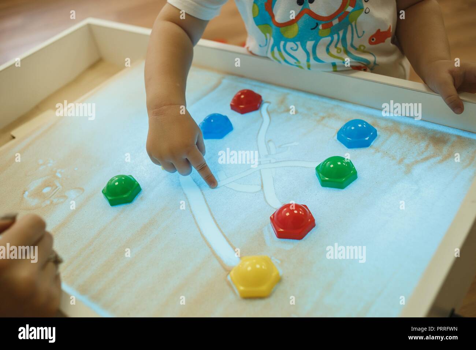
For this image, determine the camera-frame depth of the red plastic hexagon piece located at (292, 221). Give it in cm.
Roughly 77.8 cm from the viewpoint.
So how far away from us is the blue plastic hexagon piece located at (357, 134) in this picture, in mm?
Maybe 887 mm.
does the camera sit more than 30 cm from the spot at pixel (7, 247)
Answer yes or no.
yes
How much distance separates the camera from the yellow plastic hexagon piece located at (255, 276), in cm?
The depth is 72.8 cm.
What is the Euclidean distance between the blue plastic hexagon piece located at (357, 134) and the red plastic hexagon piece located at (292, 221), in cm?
roughly 18.4 cm
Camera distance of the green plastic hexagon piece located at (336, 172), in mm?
That's 832 mm.
